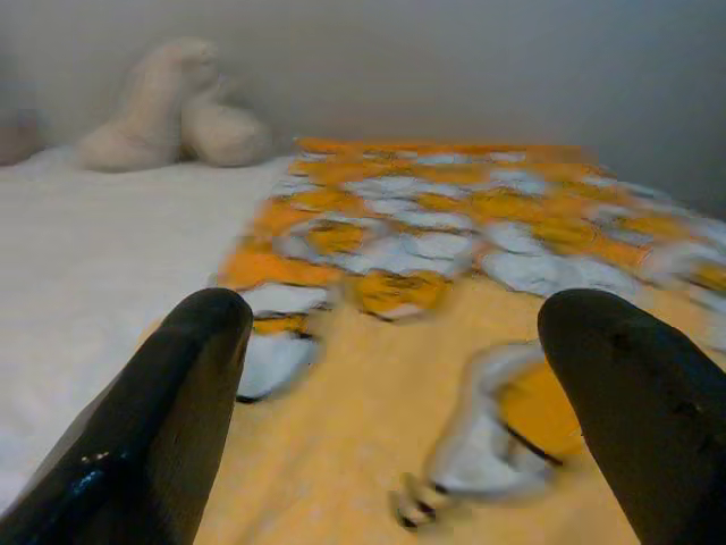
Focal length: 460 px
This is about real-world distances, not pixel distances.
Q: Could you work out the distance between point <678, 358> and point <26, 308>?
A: 676 millimetres
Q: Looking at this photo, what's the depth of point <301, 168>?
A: 1110 millimetres
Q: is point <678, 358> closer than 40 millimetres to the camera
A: no
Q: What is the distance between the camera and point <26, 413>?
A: 399 millimetres
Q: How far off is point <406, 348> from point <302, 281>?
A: 192 millimetres
